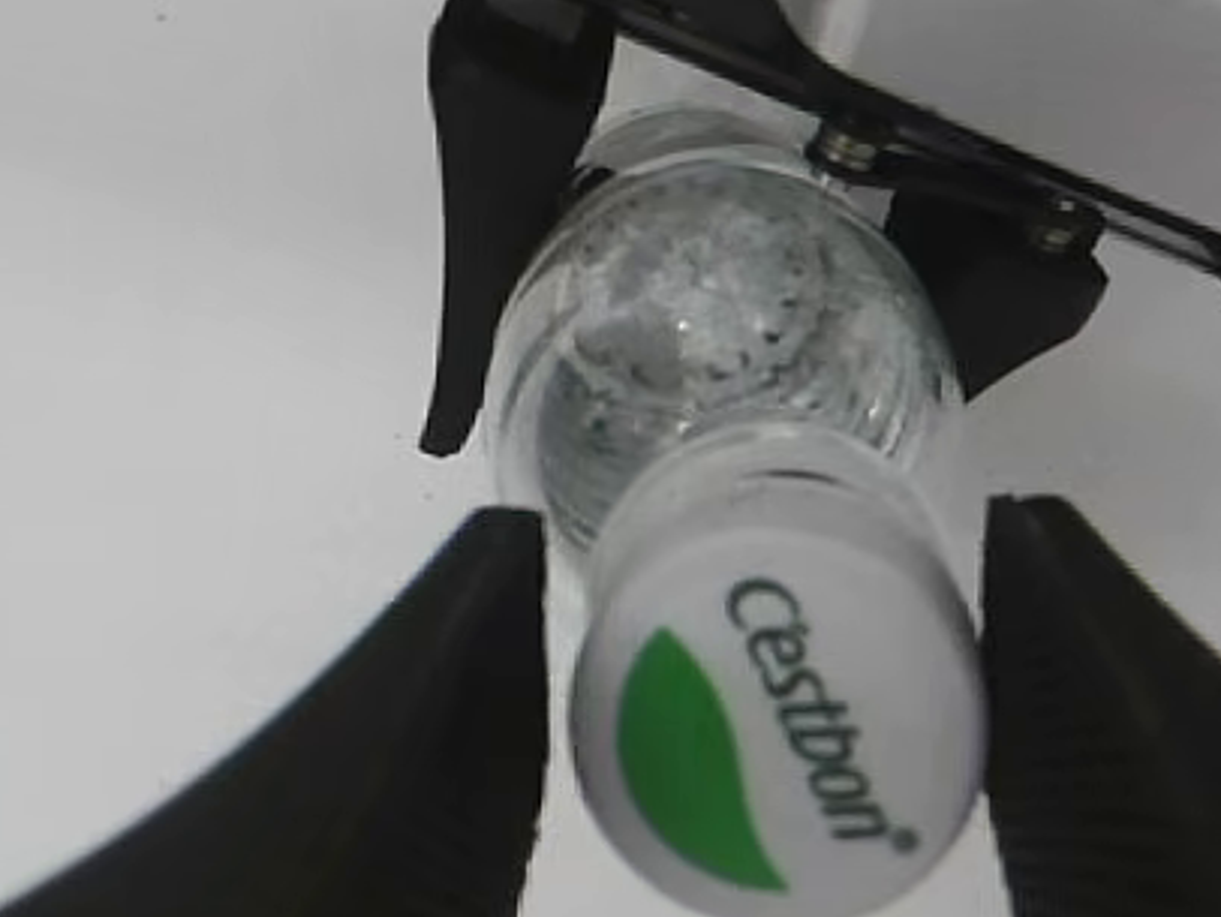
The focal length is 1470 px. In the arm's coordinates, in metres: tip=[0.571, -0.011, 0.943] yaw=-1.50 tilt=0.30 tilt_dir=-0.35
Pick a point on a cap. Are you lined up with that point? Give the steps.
Cap: pixel (774, 747)
Where the gripper would land: (772, 614)
Error right in the image ≈ -0.002 m
Error up in the image ≈ -0.004 m
Image right, in the arm's axes = (cos(yaw), sin(yaw)) = (cos(-1.50), sin(-1.50)) = (0.071, -0.997)
Image up, in the arm's axes = (-sin(yaw), cos(yaw)) = (0.997, 0.071)
Move = error right · image right + error up · image up = -0.002 · (0.071, -0.997) + (-0.004) · (0.997, 0.071) = (-0.004, 0.002) m
Goal = tip + move = (0.571, -0.011) + (-0.004, 0.002) = (0.567, -0.009) m
Distance to move = √((-0.004)² + 0.002²) = 0.004 m
Lined up (within 0.02 m)? 0.004 < 0.02, so yes
